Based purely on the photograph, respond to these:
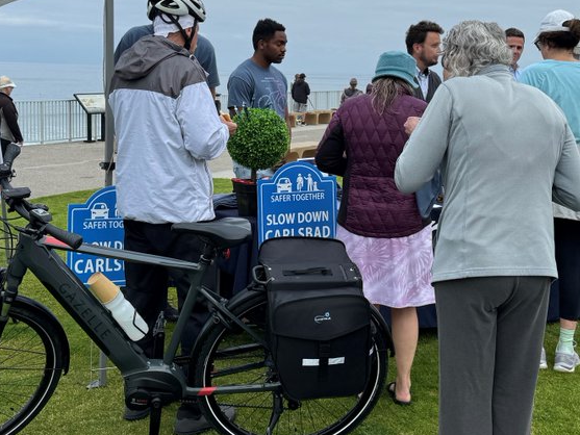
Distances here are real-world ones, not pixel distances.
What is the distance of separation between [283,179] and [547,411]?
5.94 feet

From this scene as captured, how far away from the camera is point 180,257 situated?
3.34m

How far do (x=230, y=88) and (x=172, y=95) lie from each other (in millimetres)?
1702

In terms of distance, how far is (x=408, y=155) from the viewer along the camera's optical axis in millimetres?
2427

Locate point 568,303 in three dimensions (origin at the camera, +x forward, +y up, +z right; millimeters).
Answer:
(4256, -458, 1524)

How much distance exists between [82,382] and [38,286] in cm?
163

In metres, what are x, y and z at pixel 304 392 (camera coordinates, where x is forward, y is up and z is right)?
(3.07, -0.68, 0.06)

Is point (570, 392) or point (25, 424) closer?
point (25, 424)

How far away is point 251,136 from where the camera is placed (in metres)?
3.92

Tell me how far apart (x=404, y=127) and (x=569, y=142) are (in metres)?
1.06

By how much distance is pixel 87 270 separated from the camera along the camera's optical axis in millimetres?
3960

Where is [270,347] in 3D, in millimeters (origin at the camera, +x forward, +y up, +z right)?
(3119, -513, -82)

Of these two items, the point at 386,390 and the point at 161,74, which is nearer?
the point at 161,74

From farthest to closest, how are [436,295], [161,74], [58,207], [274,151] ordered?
[58,207] > [274,151] > [161,74] > [436,295]

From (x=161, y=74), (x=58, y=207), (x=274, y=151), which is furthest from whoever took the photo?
(x=58, y=207)

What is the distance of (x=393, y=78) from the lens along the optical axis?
11.7 feet

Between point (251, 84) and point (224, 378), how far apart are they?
2.18 m

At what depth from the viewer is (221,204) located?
175 inches

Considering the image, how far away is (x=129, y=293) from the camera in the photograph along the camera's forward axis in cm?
346

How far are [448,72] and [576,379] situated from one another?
2.44 meters

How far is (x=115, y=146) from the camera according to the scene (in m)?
3.64

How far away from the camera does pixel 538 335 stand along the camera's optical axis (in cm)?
246

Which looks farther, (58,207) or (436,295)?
(58,207)
